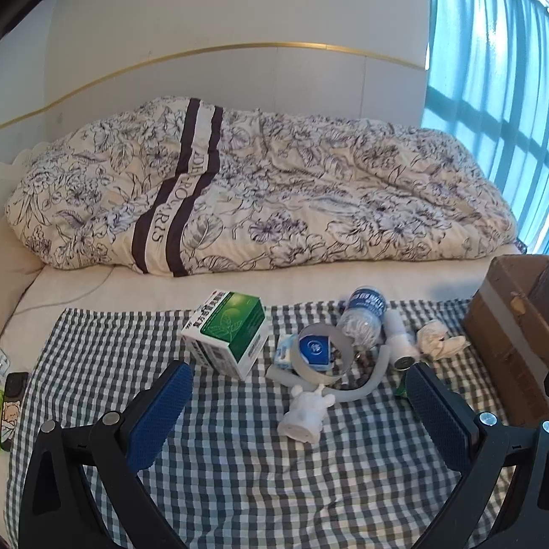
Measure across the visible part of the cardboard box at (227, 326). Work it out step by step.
Actual size: about 10.5 cm
Edges: (208, 365), (245, 294)
Size in pixels = sqrt((245 - 208)^2 + (365 - 294)^2) = 80 px
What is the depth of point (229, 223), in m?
0.503
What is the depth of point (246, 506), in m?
0.203
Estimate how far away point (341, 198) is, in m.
0.570
